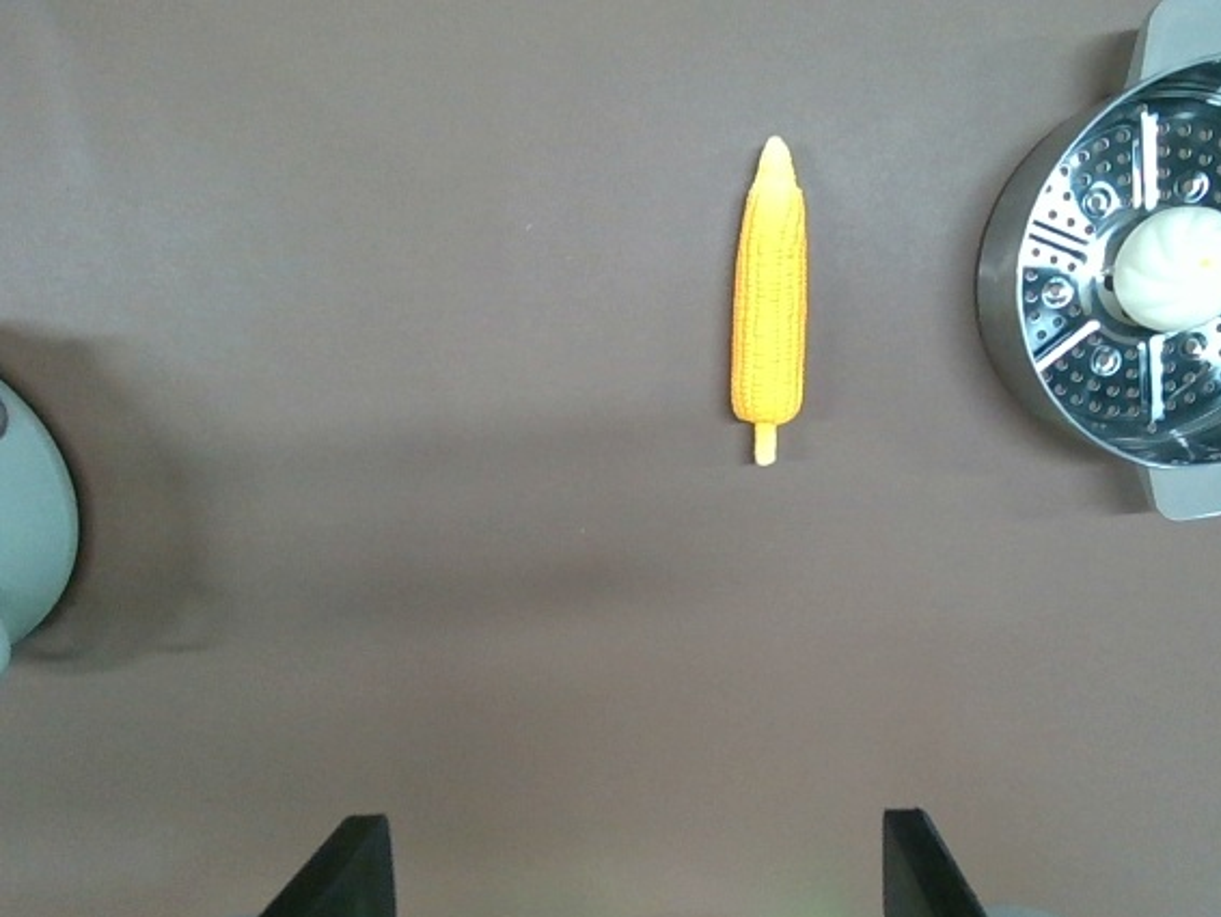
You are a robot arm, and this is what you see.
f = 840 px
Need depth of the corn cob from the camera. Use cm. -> 53.1 cm.
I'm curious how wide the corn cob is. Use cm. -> 4.6 cm.
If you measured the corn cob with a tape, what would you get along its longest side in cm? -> 20.8 cm.
